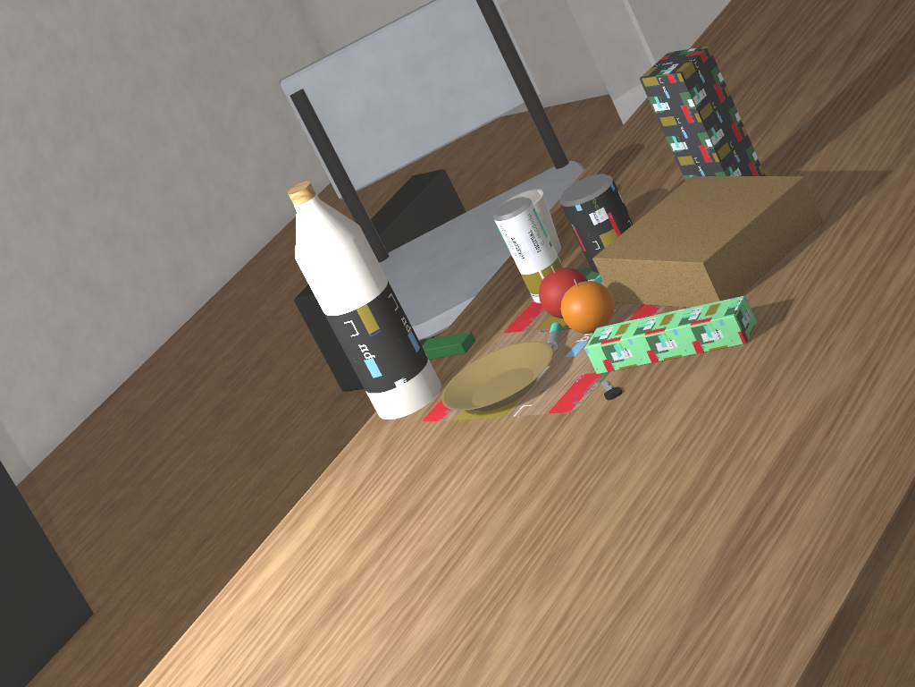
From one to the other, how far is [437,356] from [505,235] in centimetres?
18.0

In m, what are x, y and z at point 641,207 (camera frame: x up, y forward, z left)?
(0.183, 3.180, -0.246)

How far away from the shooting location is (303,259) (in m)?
2.86

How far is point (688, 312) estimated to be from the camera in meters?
2.73

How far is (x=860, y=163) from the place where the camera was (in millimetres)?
2984

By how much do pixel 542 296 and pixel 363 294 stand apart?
0.23 m

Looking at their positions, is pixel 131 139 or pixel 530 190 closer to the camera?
pixel 530 190

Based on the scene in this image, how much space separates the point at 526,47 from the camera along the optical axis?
6.19 m

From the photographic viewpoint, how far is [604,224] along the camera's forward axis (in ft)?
9.83

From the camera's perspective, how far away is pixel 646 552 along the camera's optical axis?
2.38 meters

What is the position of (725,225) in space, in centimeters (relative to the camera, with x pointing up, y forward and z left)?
(14.0, 282.7, -31.9)

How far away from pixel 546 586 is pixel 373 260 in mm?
616

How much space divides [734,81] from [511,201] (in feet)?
1.89

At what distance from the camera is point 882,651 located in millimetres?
3460

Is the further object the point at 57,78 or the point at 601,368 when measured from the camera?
the point at 57,78

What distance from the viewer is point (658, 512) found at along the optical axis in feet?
8.00

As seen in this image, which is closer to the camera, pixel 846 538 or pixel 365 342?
pixel 846 538
